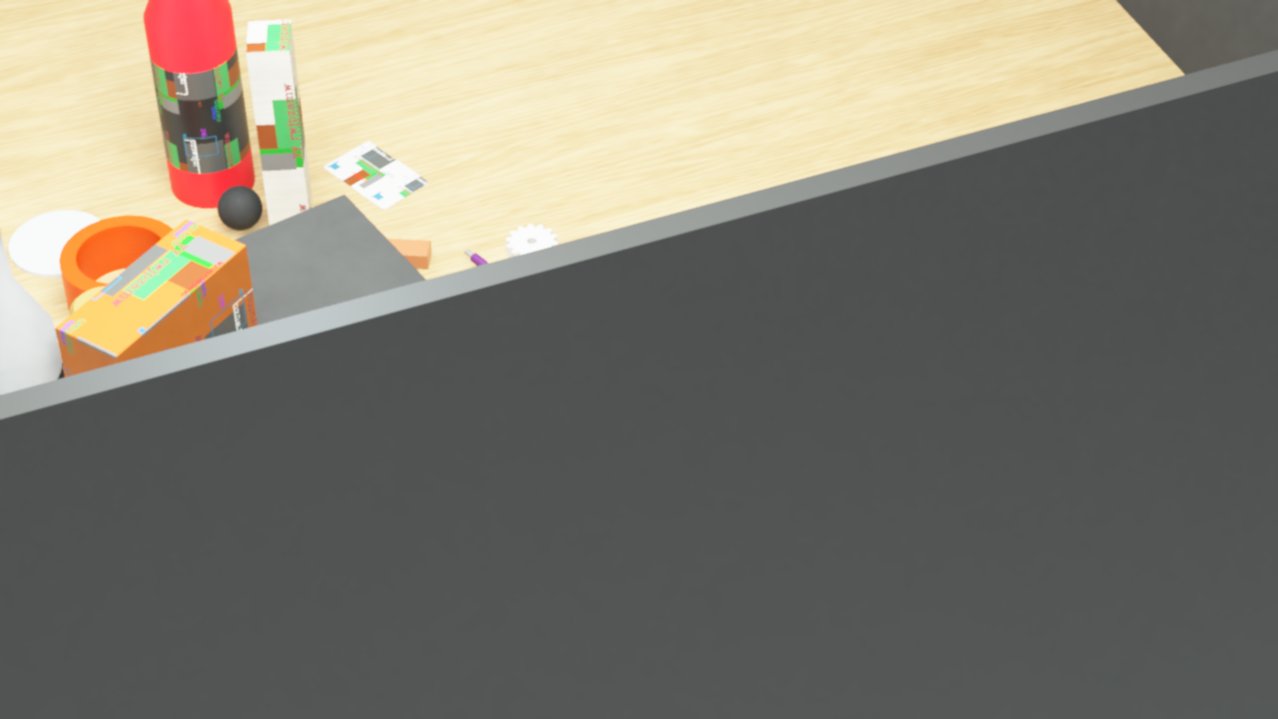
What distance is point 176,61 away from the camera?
234.2cm

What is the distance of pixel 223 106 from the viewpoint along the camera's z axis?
2.384 m

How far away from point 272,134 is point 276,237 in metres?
0.113

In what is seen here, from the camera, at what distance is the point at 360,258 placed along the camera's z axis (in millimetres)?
2261

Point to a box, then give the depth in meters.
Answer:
(279, 118), 2.337 meters

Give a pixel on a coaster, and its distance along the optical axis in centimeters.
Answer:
(45, 241), 241.4 centimeters

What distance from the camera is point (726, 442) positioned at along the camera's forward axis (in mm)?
1800

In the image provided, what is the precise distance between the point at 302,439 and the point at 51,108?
1.016 meters

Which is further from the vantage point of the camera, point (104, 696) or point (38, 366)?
point (38, 366)

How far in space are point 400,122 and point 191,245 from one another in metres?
0.489

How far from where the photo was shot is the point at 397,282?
2238mm

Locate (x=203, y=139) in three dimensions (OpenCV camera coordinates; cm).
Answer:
(-38.1, -19.3, 239.8)

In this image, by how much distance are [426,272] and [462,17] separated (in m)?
0.379

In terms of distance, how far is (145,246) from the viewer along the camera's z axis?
2372 mm

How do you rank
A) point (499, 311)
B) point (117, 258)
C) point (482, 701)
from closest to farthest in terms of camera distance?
point (499, 311) < point (482, 701) < point (117, 258)

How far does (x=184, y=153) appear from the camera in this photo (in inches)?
94.94

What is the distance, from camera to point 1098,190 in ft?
5.848

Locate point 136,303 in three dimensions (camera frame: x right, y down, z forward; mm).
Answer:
(-374, -42, 2037)

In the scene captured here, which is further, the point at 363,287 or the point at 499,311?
the point at 363,287
